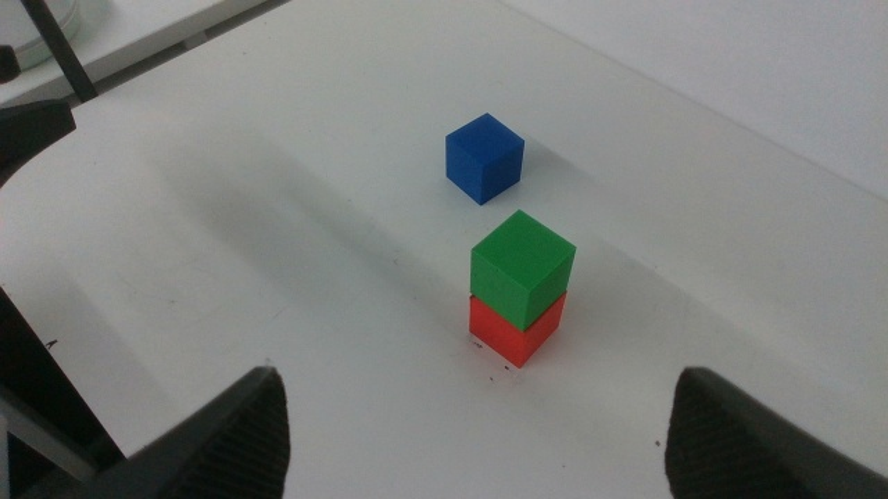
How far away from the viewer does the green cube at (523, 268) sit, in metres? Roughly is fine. 0.40 metres.
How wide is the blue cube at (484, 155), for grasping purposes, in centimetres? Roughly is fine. 7 centimetres.
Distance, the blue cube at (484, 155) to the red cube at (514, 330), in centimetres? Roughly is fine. 17 centimetres.
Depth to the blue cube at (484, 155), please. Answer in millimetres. 545 millimetres.
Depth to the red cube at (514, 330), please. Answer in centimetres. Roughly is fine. 44 centimetres.
